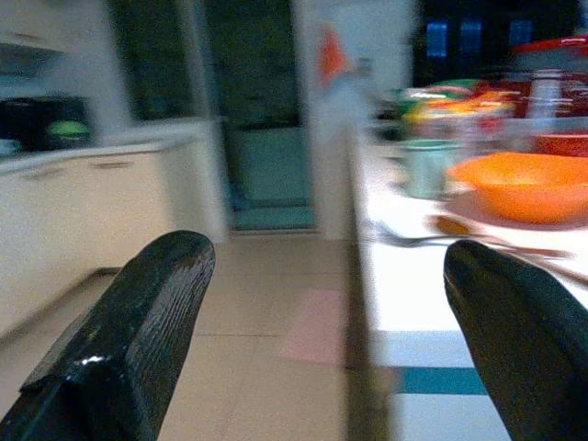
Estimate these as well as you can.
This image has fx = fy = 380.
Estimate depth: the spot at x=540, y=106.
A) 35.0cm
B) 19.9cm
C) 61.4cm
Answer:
C) 61.4cm
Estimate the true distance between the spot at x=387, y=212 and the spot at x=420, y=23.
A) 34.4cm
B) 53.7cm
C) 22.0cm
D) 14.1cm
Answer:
B) 53.7cm
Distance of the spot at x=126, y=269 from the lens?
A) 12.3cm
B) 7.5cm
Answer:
B) 7.5cm
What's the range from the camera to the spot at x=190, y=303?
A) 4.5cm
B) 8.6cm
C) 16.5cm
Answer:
B) 8.6cm
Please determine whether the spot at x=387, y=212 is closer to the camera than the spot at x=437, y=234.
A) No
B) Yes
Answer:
A) No
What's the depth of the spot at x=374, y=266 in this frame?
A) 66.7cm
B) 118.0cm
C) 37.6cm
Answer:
C) 37.6cm
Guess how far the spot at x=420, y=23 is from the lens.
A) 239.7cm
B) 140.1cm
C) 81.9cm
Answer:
C) 81.9cm
